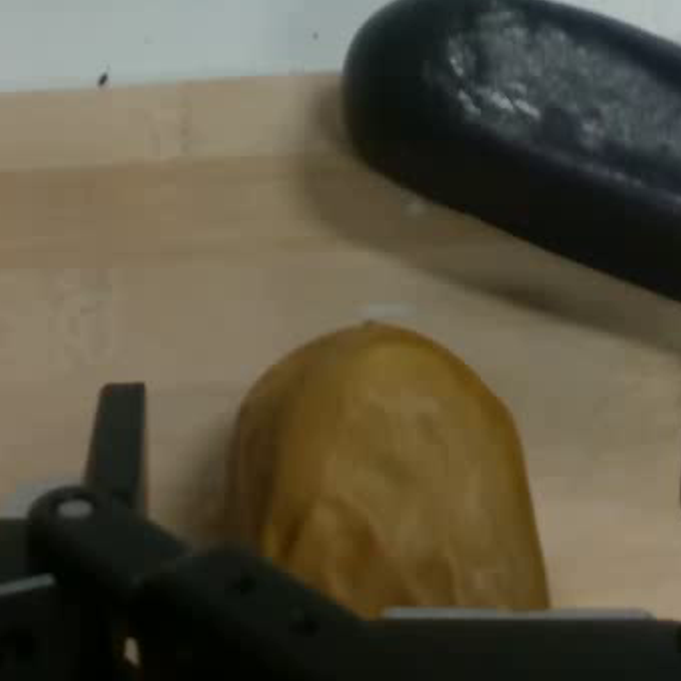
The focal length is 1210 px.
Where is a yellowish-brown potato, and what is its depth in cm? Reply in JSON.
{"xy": [379, 483], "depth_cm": 19.0}
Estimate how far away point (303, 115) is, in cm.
27.4
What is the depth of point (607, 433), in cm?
25.2
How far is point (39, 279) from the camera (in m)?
0.267
